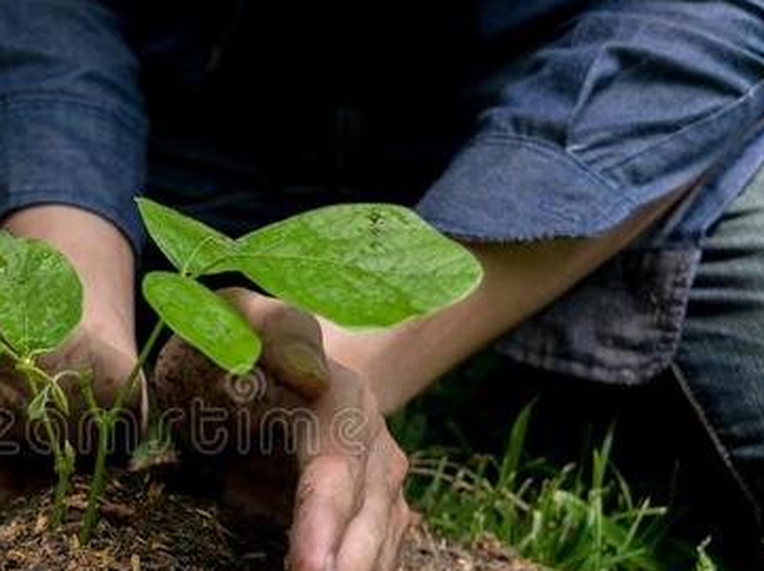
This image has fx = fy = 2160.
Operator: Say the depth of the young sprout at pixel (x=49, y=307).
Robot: 0.793 m.
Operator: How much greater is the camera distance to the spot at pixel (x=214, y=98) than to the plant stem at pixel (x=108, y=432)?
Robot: 0.317 m.
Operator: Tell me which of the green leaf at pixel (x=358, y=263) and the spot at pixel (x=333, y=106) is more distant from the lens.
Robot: The spot at pixel (x=333, y=106).
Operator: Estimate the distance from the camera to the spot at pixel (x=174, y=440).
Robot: 0.884 m.
